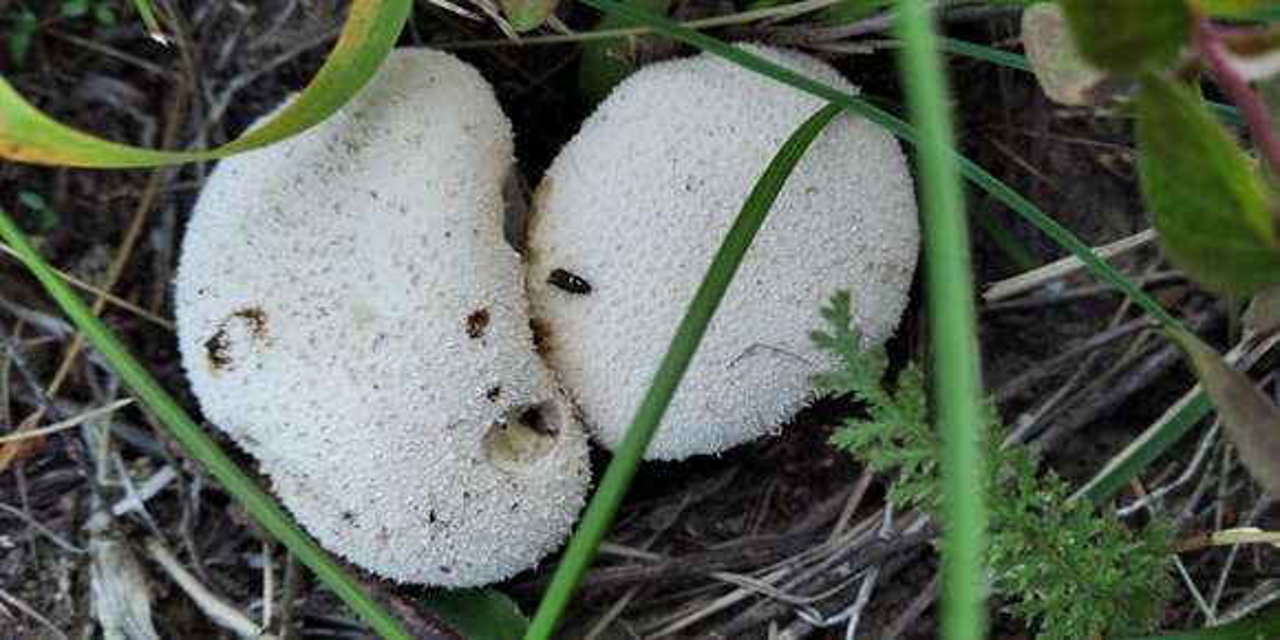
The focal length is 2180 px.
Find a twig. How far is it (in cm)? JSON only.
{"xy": [1060, 268], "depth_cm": 25.2}
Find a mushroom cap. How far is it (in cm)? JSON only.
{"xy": [385, 332], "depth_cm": 22.6}
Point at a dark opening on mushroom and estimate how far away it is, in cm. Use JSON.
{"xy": [521, 438], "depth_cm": 23.9}
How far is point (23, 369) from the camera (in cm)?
25.6
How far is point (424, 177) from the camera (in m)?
0.233
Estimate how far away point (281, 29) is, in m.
0.261
